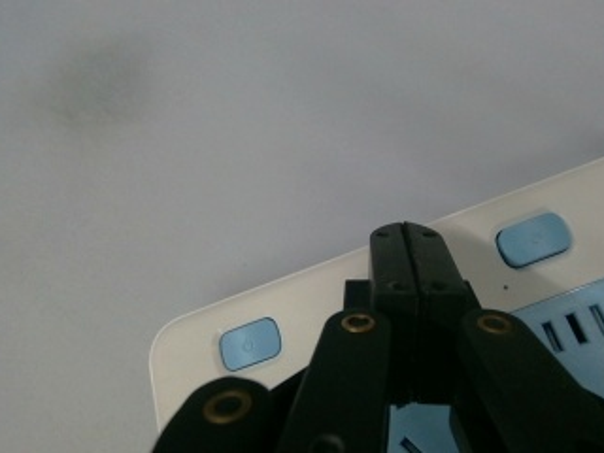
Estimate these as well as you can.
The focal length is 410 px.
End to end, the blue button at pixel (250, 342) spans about 1.8 centimetres.
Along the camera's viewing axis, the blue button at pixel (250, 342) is 11.6 centimetres out.
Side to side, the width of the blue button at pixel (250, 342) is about 1.0 centimetres.
